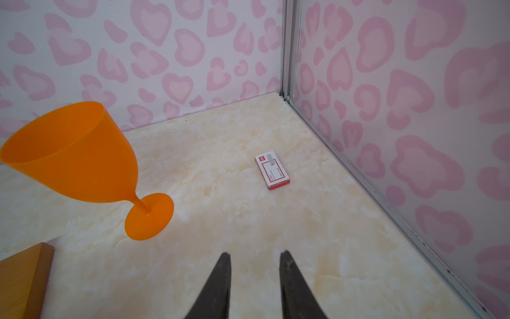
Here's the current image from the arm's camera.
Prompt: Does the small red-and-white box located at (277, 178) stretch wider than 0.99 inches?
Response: Yes

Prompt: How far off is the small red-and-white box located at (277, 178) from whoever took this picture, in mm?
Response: 303 millimeters

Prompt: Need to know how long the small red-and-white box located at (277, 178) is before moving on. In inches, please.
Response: 2.8 inches

